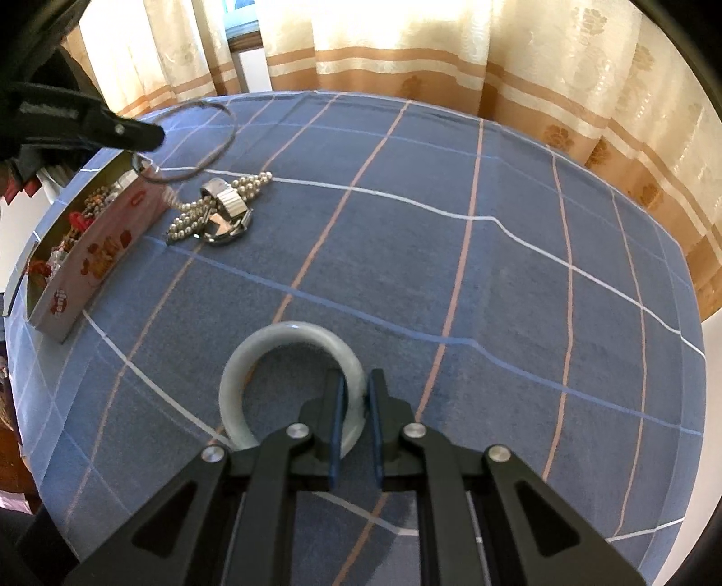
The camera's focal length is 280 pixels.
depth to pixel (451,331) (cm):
13.9
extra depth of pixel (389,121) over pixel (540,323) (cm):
10.3
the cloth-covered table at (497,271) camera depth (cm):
15.5
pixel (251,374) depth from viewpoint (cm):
13.7
